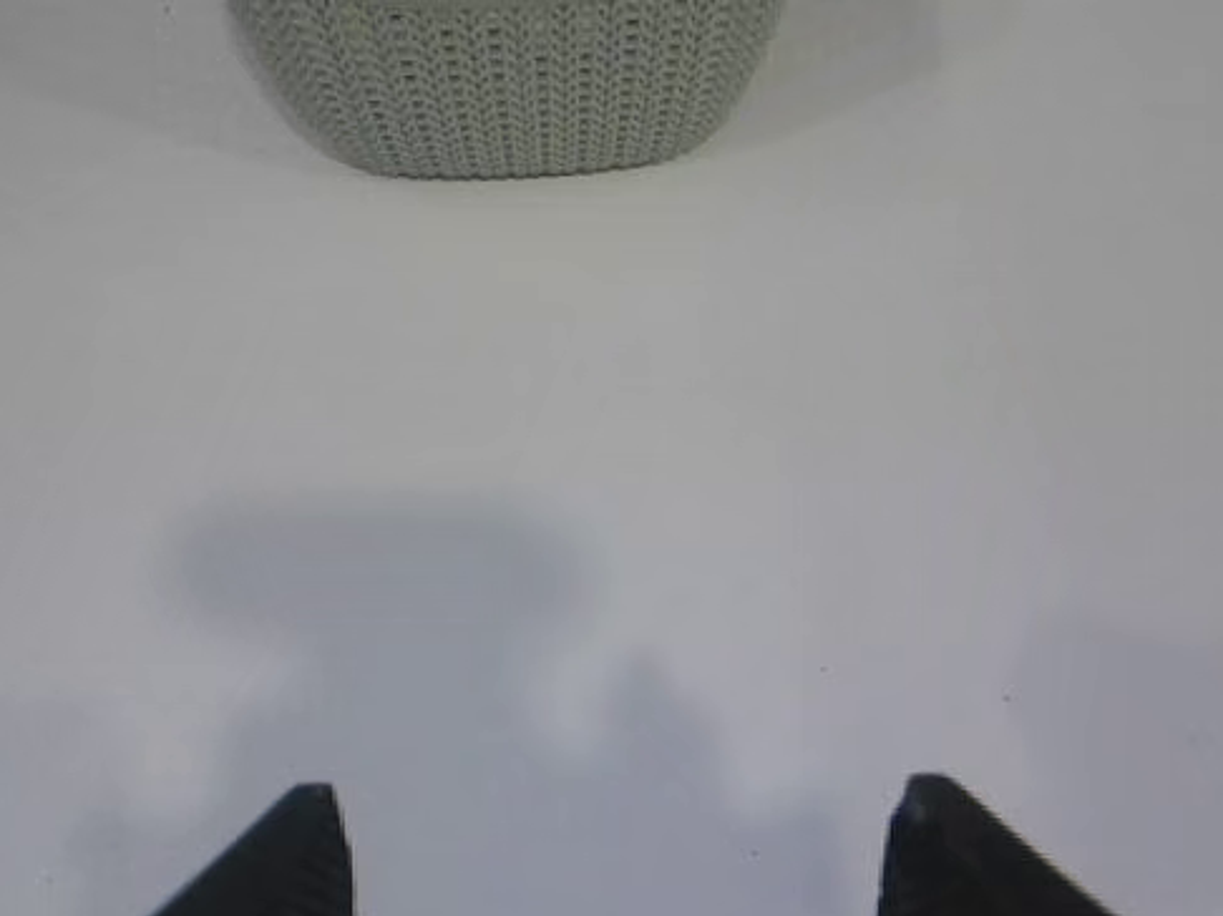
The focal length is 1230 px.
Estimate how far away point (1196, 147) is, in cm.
35.6
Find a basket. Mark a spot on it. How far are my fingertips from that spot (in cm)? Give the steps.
Where the fingertips would meet: pixel (612, 815), depth ≈ 12.1 cm
Basket: pixel (459, 89), depth ≈ 30.2 cm
Forward = object depth - fingertip depth = 30.2 - 12.1 = 18.1 cm
Right of the fingertips ≈ -3.9 cm
Down from the fingertips ≈ -13.9 cm
Total distance = √(forward² + right² + down²) = √(18.1² + (-3.9)² + (-13.9)²) = 23.2 cm
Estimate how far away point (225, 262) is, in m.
0.336
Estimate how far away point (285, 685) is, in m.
0.289
